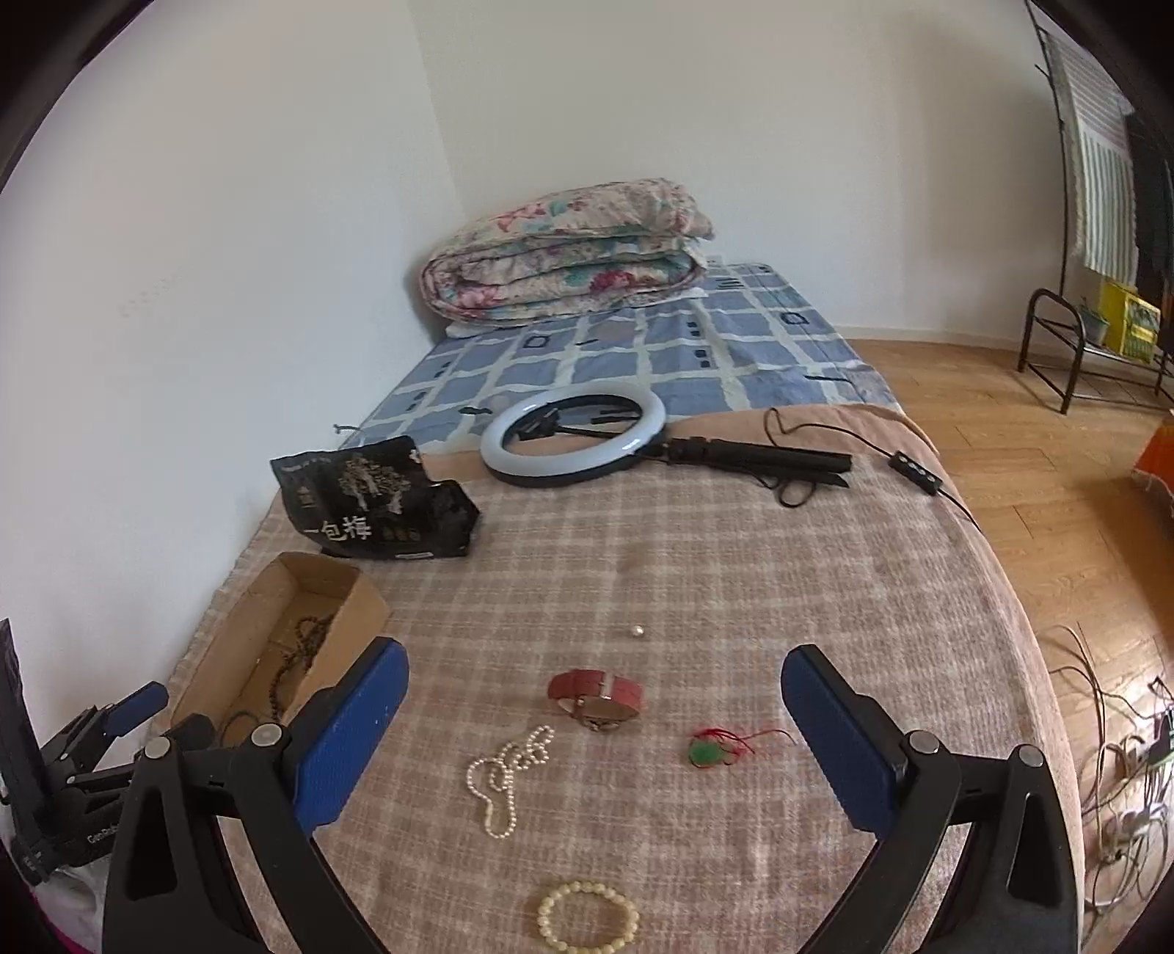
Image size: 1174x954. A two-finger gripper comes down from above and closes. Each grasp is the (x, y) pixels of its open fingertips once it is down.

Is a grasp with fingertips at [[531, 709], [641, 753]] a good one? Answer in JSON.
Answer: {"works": false, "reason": "slips"}

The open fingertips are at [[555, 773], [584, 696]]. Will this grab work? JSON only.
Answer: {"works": false, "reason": "finger_hits_object"}

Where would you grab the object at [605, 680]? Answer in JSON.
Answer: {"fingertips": [[536, 694], [660, 702]]}

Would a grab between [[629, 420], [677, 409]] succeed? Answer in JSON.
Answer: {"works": true}

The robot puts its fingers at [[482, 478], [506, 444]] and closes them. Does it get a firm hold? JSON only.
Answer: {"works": false, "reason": "off_balance"}

